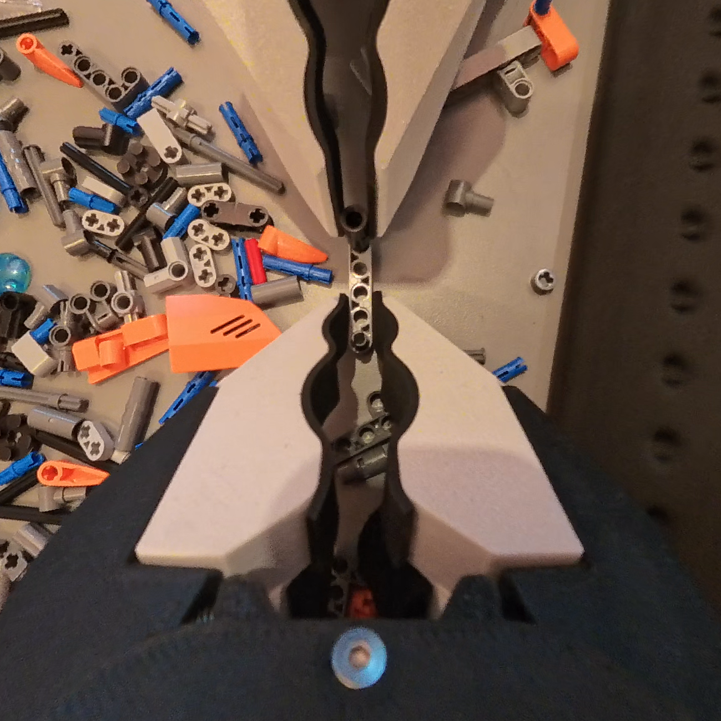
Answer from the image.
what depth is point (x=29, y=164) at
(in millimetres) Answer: Roughly 157 mm.
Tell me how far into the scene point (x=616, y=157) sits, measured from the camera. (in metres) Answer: Roughly 0.138 m.
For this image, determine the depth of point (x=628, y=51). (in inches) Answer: Roughly 5.5 in.
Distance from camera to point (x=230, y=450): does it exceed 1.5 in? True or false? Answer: True.
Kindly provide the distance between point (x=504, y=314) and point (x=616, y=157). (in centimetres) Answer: Roughly 5.9 cm.
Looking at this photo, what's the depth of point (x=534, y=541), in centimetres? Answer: Roughly 6.6 cm.
